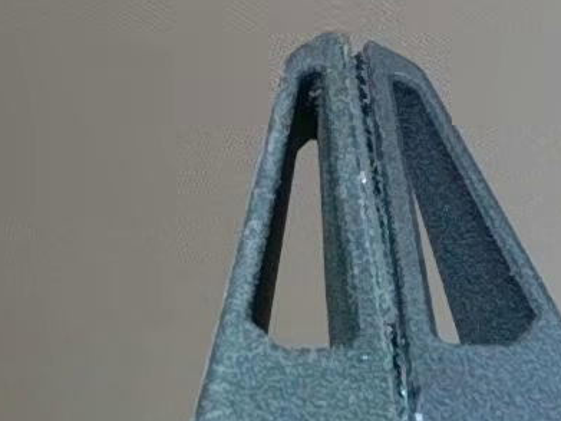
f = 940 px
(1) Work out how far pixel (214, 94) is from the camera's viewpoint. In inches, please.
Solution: Roughly 11.5 in
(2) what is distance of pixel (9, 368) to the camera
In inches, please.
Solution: Roughly 14.7 in
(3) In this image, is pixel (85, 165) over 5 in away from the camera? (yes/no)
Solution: Yes
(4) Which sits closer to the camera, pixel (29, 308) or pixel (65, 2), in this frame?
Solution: Pixel (65, 2)
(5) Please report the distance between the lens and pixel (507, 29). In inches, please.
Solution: Roughly 11.4 in
